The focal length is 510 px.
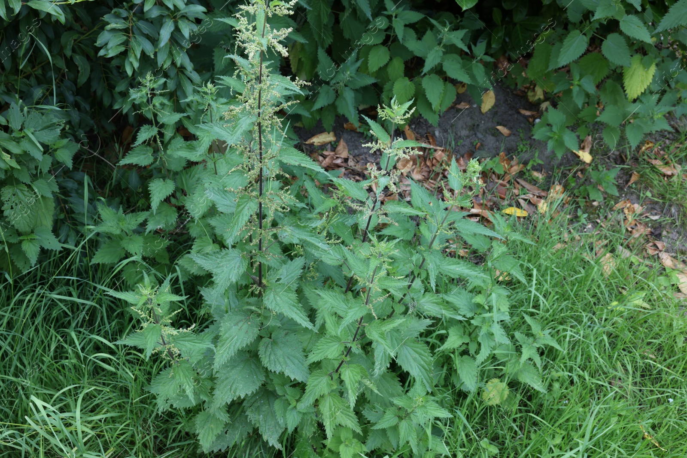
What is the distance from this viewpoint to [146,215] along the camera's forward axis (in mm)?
2709

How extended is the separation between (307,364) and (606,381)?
66.4 inches

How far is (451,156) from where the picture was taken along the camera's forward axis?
3842mm

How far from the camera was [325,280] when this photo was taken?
9.04 feet

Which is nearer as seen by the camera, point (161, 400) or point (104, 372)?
point (161, 400)

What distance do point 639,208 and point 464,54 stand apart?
5.61ft

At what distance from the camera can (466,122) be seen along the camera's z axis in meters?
3.96

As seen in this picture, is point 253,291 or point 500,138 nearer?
point 253,291

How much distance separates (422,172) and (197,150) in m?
1.93

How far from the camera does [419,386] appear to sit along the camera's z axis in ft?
7.02

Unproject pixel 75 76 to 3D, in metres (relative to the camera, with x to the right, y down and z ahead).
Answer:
(-1.60, -0.91, 3.01)

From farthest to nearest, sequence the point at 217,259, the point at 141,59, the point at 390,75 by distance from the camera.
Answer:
1. the point at 390,75
2. the point at 141,59
3. the point at 217,259

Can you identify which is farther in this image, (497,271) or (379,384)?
(497,271)

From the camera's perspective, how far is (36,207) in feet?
8.58

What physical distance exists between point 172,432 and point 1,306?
119 centimetres

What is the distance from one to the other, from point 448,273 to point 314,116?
1.87 metres

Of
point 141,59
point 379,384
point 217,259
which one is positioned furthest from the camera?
point 141,59

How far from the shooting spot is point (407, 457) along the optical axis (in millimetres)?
2283

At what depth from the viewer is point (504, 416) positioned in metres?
2.51

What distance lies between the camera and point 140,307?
1.85 meters

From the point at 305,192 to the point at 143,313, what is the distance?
1.61 metres

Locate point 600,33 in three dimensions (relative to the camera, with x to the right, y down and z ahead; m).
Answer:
(1.92, -1.45, 3.76)

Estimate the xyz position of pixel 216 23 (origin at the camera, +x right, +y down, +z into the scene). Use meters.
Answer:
(-0.74, -1.20, 2.94)
